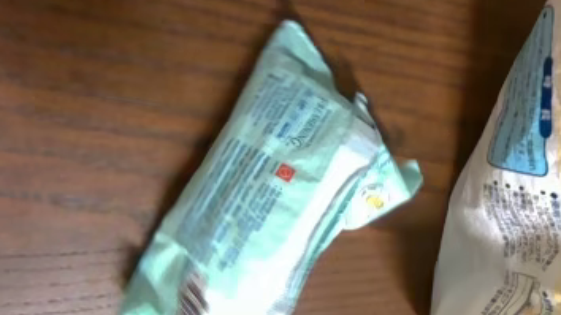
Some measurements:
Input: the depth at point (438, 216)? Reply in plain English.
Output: 9.2 inches or so.
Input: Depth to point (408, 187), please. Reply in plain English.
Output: 7.4 inches, roughly.
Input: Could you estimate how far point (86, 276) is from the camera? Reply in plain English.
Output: It's roughly 7.3 inches from the lens.
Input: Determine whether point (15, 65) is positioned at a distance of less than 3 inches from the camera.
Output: no
